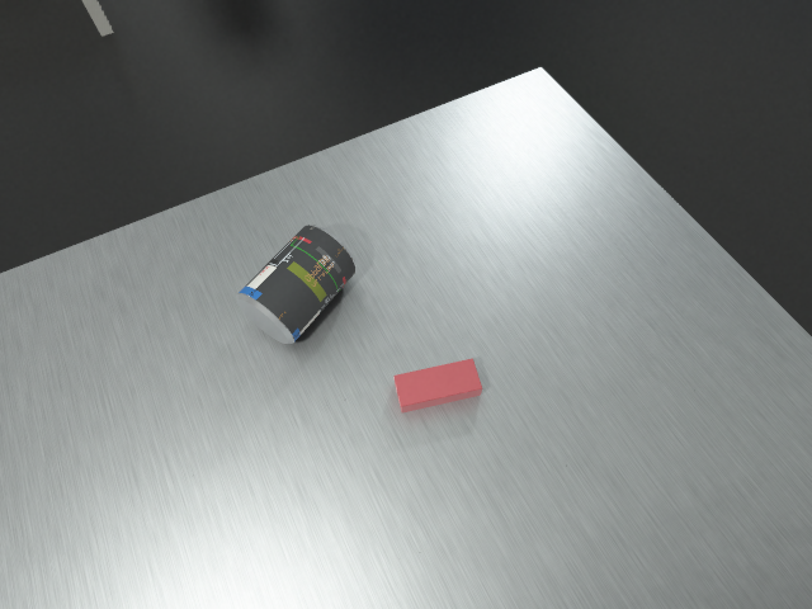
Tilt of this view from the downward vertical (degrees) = 29°
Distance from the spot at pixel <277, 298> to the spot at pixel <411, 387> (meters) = 0.16m
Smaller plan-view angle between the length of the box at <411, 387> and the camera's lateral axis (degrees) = 13°
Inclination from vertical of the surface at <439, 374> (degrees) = 90°
